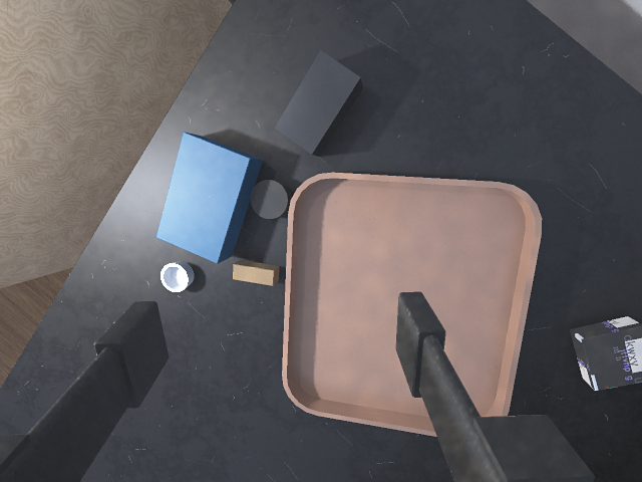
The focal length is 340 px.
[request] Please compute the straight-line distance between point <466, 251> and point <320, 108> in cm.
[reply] 23.2 cm.
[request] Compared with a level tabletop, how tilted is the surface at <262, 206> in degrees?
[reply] 0 deg.
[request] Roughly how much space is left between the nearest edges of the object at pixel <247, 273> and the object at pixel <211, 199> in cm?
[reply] 1.3 cm.
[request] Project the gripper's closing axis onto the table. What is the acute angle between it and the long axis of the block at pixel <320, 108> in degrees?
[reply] 54 deg.
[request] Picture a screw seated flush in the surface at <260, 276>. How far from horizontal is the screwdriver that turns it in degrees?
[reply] 90 deg.
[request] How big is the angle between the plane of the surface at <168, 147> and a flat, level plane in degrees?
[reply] 0 deg.
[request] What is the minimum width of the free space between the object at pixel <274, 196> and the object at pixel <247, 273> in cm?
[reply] 6.3 cm.
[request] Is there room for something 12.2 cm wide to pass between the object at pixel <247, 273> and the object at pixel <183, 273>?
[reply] No.
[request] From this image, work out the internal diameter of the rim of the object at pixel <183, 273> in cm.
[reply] 3.2 cm.
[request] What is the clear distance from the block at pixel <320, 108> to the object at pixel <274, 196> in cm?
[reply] 5.1 cm.
